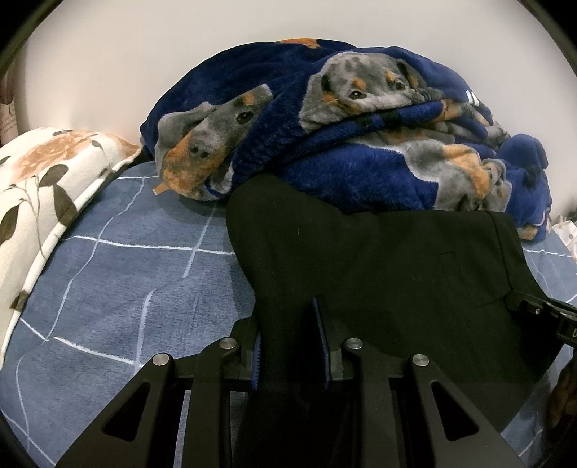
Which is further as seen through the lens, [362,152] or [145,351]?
[362,152]

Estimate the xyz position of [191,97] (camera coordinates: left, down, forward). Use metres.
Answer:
(0.097, -0.146, 0.169)

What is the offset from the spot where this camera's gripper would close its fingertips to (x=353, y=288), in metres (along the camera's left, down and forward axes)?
(-0.040, -0.007, 0.001)

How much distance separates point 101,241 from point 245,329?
0.20 metres

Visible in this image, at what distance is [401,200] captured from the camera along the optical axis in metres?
0.16

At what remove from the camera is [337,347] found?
0.249ft

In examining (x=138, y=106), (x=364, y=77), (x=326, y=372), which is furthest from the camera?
(x=138, y=106)

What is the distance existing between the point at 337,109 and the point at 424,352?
0.568 feet

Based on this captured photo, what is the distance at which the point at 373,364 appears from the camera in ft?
0.21

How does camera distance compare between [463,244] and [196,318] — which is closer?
[196,318]

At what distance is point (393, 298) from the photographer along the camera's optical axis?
0.13 meters

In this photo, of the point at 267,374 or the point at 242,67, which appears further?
the point at 242,67

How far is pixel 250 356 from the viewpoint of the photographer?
0.07m

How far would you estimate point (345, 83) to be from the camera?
0.13 meters

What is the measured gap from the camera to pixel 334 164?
0.16m

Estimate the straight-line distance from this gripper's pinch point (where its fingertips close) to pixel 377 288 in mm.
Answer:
57

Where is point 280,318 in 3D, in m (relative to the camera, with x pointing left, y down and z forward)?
(0.004, 0.035, 0.100)

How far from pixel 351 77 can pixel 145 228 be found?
23.1cm

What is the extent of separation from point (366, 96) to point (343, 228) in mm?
107

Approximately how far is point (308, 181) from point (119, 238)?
189mm

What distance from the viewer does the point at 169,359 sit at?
6.4cm

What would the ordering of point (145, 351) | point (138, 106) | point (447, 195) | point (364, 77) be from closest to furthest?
point (145, 351), point (364, 77), point (447, 195), point (138, 106)

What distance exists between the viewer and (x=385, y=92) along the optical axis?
0.14 m

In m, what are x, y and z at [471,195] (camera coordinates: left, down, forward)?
(-0.175, -0.046, 0.156)

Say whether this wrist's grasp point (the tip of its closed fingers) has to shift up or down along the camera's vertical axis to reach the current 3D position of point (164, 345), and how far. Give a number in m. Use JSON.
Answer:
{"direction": "down", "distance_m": 0.024}

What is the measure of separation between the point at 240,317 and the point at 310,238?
6.4 cm

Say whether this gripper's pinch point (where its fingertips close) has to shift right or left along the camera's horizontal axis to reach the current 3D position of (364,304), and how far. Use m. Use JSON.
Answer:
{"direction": "right", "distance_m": 0.046}
